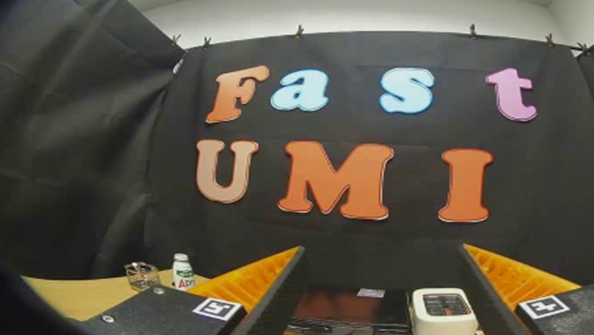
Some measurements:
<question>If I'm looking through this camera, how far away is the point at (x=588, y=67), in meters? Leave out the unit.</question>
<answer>0.675</answer>
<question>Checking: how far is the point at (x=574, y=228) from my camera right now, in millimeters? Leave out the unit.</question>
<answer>630</answer>
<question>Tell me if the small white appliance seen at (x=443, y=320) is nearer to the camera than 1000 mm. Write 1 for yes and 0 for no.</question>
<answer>1</answer>
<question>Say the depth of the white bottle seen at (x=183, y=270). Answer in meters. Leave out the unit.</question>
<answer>0.676</answer>
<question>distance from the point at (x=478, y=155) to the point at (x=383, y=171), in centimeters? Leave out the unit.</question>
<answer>33.5</answer>
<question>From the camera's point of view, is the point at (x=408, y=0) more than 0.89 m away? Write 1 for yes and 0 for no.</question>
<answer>1</answer>
